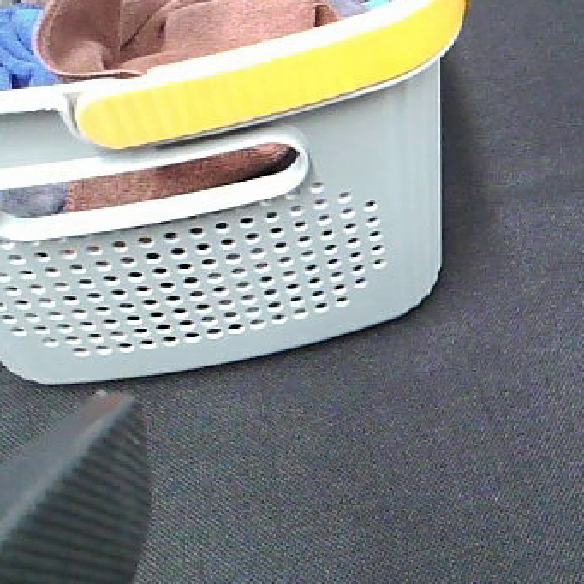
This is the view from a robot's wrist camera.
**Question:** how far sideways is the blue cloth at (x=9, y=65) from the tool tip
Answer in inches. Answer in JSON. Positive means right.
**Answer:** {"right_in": -8.5}

